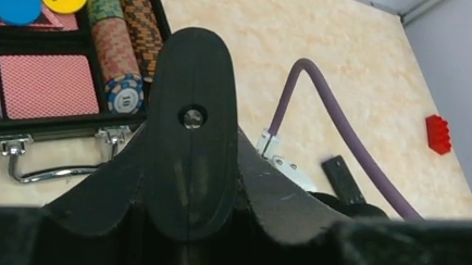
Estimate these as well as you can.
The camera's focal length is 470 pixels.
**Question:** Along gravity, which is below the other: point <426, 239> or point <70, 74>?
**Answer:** point <70, 74>

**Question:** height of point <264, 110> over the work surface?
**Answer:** 0.0 centimetres

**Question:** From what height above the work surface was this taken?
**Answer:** 41.7 centimetres

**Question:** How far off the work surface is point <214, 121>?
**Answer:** 35.9 centimetres

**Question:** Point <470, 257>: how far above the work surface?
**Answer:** 39.6 centimetres

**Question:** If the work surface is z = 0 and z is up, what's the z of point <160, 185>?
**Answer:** 35.1 centimetres

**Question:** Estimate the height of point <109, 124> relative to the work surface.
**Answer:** 3.6 centimetres

